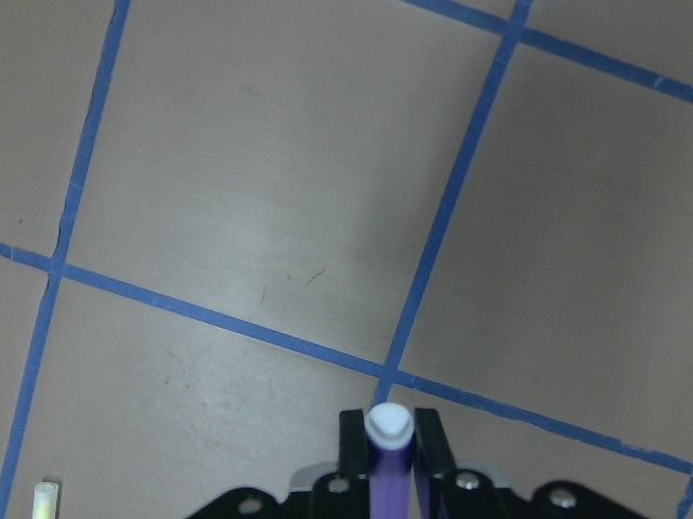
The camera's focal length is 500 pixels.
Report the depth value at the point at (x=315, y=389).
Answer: The point at (x=315, y=389) lies at roughly 357 mm from the camera.
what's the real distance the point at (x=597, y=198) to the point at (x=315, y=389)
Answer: The distance from the point at (x=597, y=198) to the point at (x=315, y=389) is 232 mm.
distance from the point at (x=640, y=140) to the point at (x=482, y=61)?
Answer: The distance of the point at (x=640, y=140) from the point at (x=482, y=61) is about 116 mm.
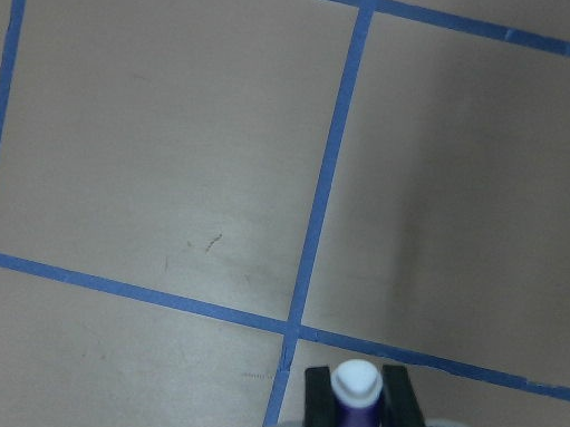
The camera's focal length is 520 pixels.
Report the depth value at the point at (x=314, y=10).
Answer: The point at (x=314, y=10) lies at roughly 360 mm from the camera.
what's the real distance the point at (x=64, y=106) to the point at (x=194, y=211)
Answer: The distance from the point at (x=64, y=106) to the point at (x=194, y=211) is 119 mm.
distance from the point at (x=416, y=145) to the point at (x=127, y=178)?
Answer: The distance of the point at (x=416, y=145) from the point at (x=127, y=178) is about 209 mm.
